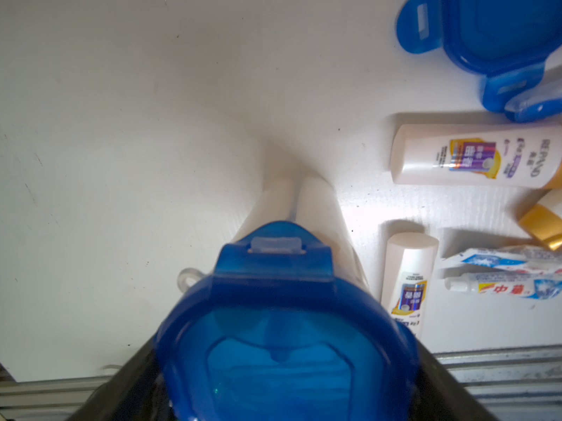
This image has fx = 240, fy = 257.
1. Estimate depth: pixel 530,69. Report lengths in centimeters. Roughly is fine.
roughly 15 centimeters
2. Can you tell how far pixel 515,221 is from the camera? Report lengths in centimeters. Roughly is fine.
roughly 19 centimeters
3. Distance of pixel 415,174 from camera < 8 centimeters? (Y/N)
N
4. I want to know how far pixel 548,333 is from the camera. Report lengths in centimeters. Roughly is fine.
roughly 23 centimeters
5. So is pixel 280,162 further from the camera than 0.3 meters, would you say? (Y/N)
N
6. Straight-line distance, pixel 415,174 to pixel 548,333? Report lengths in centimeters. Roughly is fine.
roughly 22 centimeters
